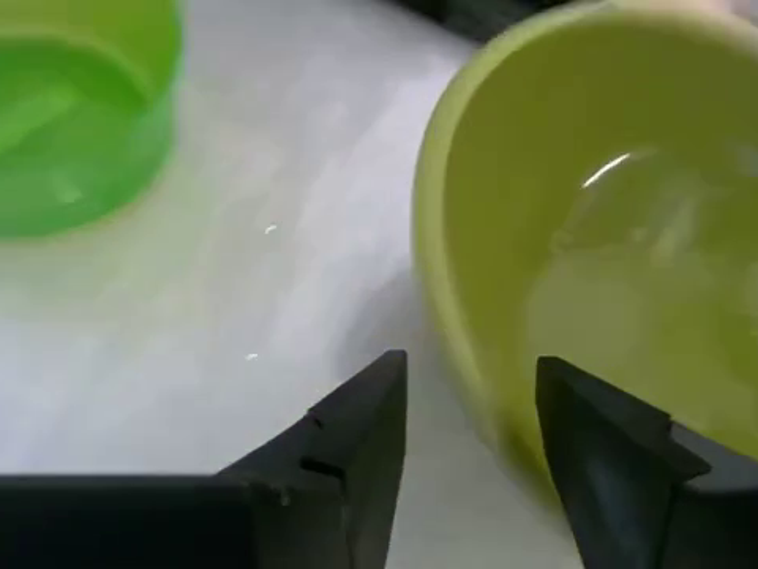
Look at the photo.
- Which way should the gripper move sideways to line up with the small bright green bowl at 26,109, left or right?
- Left.
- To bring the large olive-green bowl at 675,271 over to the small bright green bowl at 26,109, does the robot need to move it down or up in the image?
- Up.
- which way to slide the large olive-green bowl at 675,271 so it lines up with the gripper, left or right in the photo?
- Left.
